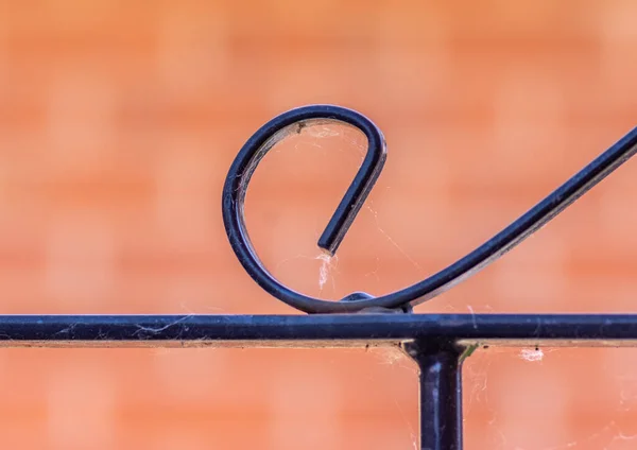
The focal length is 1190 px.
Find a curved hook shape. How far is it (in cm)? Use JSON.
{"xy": [338, 218], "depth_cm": 41.5}
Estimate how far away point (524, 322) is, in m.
0.405
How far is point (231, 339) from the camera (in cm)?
41.4
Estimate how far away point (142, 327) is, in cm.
41.9
